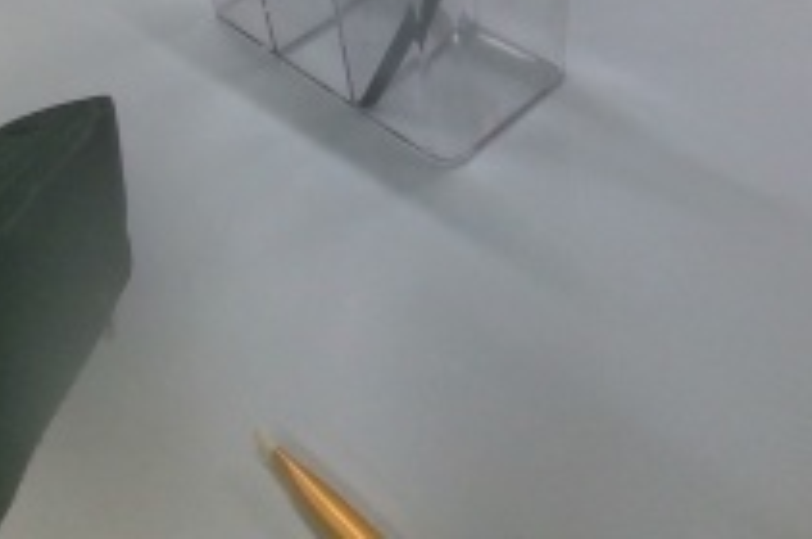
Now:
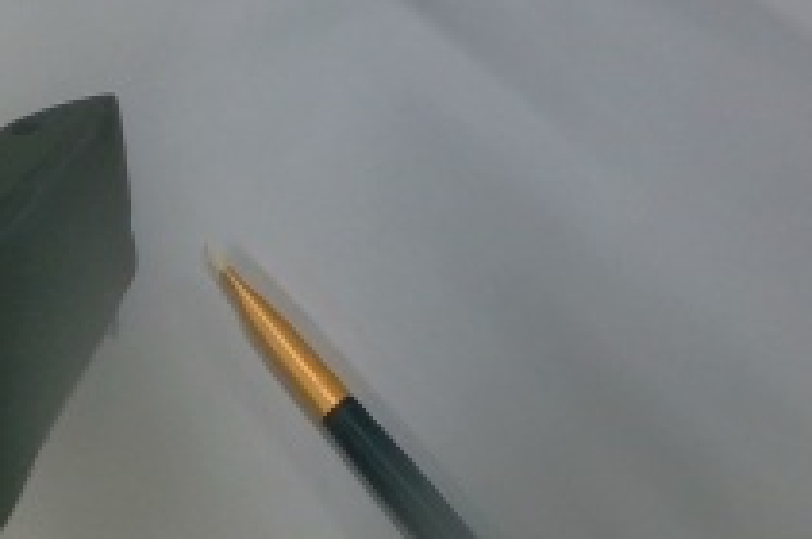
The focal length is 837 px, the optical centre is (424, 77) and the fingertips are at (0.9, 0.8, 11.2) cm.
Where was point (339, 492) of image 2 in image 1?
out of view
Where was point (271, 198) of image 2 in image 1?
[310, 382]
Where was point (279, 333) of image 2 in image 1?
[336, 510]
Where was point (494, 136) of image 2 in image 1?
[504, 308]
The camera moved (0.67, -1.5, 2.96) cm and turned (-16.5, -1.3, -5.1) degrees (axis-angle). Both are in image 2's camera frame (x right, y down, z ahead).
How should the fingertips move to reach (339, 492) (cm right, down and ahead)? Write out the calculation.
Same point in image 1: out of view, so can't triangulate
Estimated depth: about 15.3 cm
Right of the camera = (x - centre x) * depth / focal length = (339 - 424) * 15.3 / 837 = -1.6 cm
Down from the camera = (y - centre y) * depth / focal length = (492 - 77) * 15.3 / 837 = 7.6 cm
Offset = (right, down, depth) - fingertips = (-1.6, 7.6, 15.3) - (0.9, 0.8, 11.2) = (-2.5, 6.8, 4.1) cm
If I closed now, would that point be between the fingertips? no
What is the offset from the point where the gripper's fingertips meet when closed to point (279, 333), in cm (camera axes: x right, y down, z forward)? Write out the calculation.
Same point in image 1: (336, 510)
Lens distortion: small
Without the rotation = (336, 510) rotated by (16.5, 1.3, 5.1) degrees = (338, 230)
Parallax in y = 230 - 333 = -103 px
Pixels from centre = 230 - 77 = 153 px
Depth = (focal length * move down - pixels from centre * move ahead) / parallax = (837 * (-1.5) - 153 * 2.96) / (-103) = (-1255.5 - 452.88) / (-103) = -1708.38 / (-103) = 16.6 cm
Right of the camera = (x - centre x) * depth / focal length = (279 - 424) * 16.6 / 837 = -2.9 cm
Down from the camera = (y - centre y) * depth / focal length = (333 - 77) * 16.6 / 837 = 5.1 cm
Offset = (right, down, depth) - fingertips = (-2.9, 5.1, 16.6) - (0.9, 0.8, 11.2) = (-3.8, 4.3, 5.4) cm
If I closed now, would that point be between the fingertips? no
